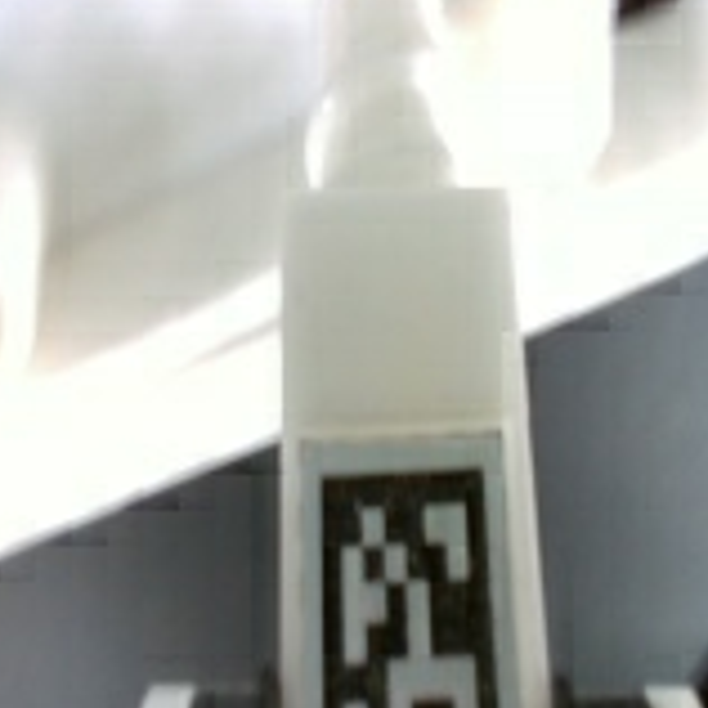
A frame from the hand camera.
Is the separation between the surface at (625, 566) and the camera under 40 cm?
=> yes
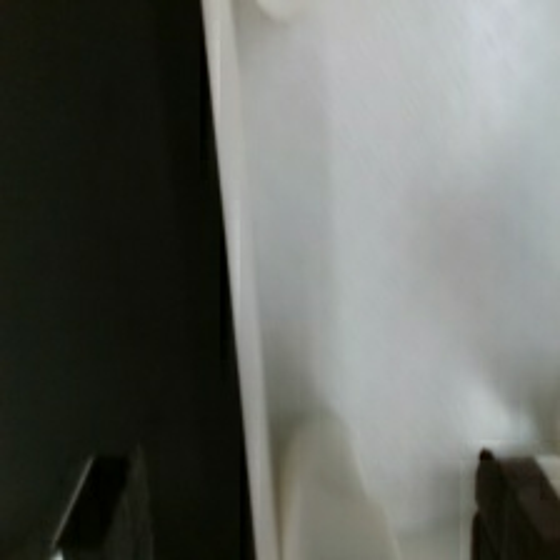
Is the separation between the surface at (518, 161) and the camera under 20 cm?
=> yes
